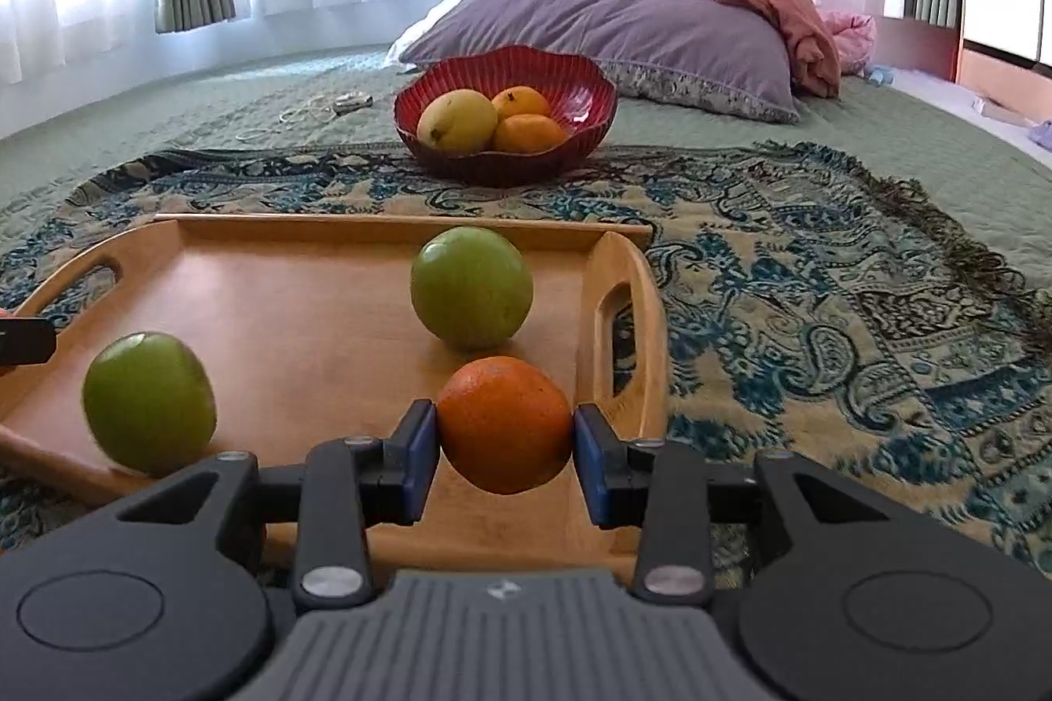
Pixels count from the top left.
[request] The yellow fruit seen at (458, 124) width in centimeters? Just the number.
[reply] 6.5
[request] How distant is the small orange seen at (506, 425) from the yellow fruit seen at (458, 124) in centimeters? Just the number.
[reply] 41.4
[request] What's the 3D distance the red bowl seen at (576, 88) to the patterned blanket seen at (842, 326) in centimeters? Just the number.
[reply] 37.6
